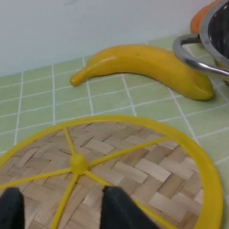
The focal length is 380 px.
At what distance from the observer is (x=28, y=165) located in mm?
353

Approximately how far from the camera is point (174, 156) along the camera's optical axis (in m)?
0.339

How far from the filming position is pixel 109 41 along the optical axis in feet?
1.899

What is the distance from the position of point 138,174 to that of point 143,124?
0.079 metres

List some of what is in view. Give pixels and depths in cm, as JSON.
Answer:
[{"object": "yellow banana", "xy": [145, 68], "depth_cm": 48.7}]

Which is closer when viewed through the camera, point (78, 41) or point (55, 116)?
point (55, 116)

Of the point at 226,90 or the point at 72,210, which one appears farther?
the point at 226,90

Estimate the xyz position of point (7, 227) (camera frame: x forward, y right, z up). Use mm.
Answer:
(86, -25, -26)

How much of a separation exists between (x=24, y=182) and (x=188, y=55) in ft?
0.627

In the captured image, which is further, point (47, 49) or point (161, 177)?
point (47, 49)

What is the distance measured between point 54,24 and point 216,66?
0.266 m

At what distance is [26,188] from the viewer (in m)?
0.324

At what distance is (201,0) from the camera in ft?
1.866

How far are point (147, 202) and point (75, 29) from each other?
0.334 metres

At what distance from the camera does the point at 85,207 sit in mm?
293

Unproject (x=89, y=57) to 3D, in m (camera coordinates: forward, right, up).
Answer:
(0.577, -0.038, 0.085)

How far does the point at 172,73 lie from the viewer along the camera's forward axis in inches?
17.72

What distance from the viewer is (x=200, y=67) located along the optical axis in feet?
1.211
